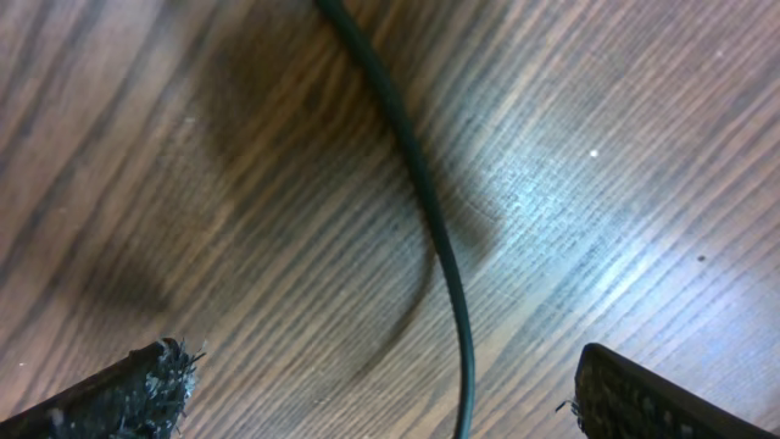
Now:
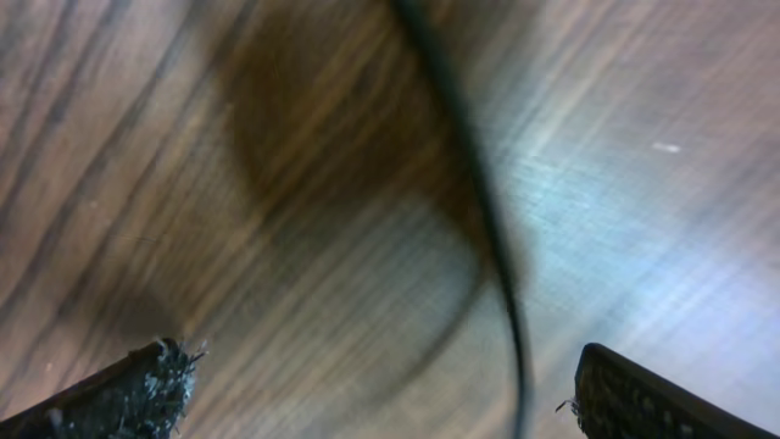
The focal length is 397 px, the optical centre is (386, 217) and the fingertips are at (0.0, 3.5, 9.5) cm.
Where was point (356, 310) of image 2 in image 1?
[315, 302]
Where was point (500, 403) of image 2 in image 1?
[454, 387]
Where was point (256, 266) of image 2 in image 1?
[220, 264]
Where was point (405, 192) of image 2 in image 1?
[356, 193]
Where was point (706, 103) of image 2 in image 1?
[617, 113]
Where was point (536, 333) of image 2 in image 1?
[483, 322]
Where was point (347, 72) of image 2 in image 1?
[298, 88]
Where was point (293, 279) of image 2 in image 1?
[255, 275]
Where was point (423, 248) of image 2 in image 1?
[375, 244]
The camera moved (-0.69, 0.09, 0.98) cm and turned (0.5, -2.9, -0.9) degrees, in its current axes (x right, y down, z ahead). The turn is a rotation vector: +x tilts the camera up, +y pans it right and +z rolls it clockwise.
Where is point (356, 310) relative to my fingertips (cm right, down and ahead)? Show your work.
Same point in image 1: (315, 302)
Lens distortion: small
With the camera's turn undone = (315, 302) rotated by (-0.5, 2.9, 0.9) degrees = (334, 304)
Disparity in x = 334 - 356 = -22 px
Pixels from centre = 334 - 386 = -52 px
Depth = (focal length * move right - pixels from centre * move ahead) / disparity = (397 * (-0.69) - (-52) * 0.98) / (-22) = (-273.93 - (-50.96)) / (-22) = -222.97 / (-22) = 10.1 cm
Right of the camera = (x - centre x) * depth / focal length = (356 - 386) * 10.1 / 397 = -0.8 cm
Down from the camera = (y - centre y) * depth / focal length = (310 - 217) * 10.1 / 397 = 2.4 cm
From the fingertips = (right, down, depth) - fingertips = (-0.8, 2.4, 10.1) - (0.0, 3.5, 9.5) = (-0.8, -1.1, 0.6) cm
Between the fingers? maybe
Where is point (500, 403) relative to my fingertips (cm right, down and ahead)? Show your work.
Same point in image 1: (454, 387)
Lens distortion: small
With the camera's turn undone = (454, 387) rotated by (-0.5, 2.9, 0.9) degrees = (472, 394)
Disparity in x = 472 - 500 = -28 px
Pixels from centre = 472 - 386 = 86 px
Depth = (focal length * move right - pixels from centre * move ahead) / disparity = (397 * (-0.69) - 86 * 0.98) / (-28) = (-273.93 - 84.28) / (-28) = -358.21 / (-28) = 12.8 cm
Right of the camera = (x - centre x) * depth / focal length = (500 - 386) * 12.8 / 397 = 3.7 cm
Down from the camera = (y - centre y) * depth / focal length = (403 - 217) * 12.8 / 397 = 6.0 cm
From the fingertips = (right, down, depth) - fingertips = (3.7, 6.0, 12.8) - (0.0, 3.5, 9.5) = (3.7, 2.5, 3.3) cm
Between the fingers? no
